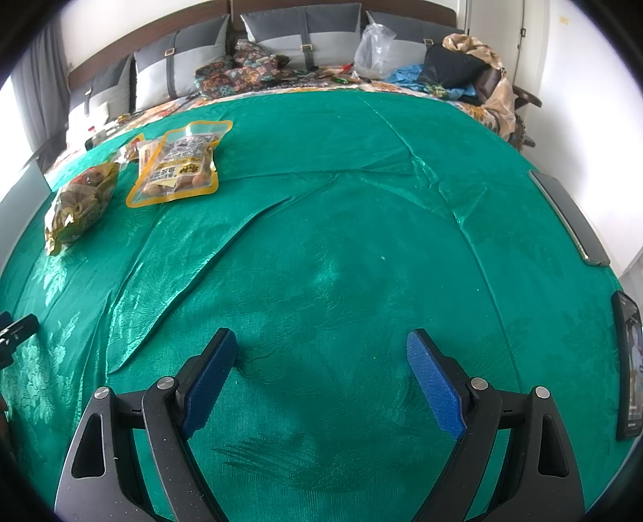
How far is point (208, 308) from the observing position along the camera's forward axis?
0.131 metres

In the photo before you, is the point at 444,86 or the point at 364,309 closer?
the point at 364,309

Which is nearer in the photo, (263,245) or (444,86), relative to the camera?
(263,245)

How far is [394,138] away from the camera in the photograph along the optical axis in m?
0.264

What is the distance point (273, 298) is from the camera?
135 mm

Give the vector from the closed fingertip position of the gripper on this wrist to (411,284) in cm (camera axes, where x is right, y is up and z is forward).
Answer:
(5.3, 2.6, 0.9)

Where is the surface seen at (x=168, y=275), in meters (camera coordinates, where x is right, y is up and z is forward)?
(-0.101, -0.006, 0.145)

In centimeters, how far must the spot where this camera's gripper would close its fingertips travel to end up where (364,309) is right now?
2.7

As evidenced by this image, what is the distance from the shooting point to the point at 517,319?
0.118 metres

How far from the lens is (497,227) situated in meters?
0.168

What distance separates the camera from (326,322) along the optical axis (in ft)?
0.412

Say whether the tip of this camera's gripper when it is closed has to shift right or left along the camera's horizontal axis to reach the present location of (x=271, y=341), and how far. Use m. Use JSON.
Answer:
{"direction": "left", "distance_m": 0.025}

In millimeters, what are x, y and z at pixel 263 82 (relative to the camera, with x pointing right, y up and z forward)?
(-205, 679, 720)

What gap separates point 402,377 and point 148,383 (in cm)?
13.3

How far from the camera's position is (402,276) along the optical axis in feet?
0.464

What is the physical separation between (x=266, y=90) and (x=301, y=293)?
90.5 cm

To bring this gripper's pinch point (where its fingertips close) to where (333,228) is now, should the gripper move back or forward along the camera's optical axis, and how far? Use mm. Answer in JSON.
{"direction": "forward", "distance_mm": 37}

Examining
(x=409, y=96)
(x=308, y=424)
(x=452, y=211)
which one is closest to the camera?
(x=308, y=424)

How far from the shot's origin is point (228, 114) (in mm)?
350

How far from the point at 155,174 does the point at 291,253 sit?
0.168 m

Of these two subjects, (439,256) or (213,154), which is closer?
(439,256)

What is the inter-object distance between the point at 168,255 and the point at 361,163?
0.612ft

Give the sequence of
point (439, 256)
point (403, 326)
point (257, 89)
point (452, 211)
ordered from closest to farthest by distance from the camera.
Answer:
point (403, 326) < point (439, 256) < point (452, 211) < point (257, 89)

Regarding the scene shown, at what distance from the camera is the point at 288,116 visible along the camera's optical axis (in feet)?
1.034

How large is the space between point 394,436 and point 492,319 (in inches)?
3.49

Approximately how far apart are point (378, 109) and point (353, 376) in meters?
0.402

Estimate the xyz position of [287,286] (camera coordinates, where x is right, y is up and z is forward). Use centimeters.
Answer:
(-1.8, -1.1, 13.9)
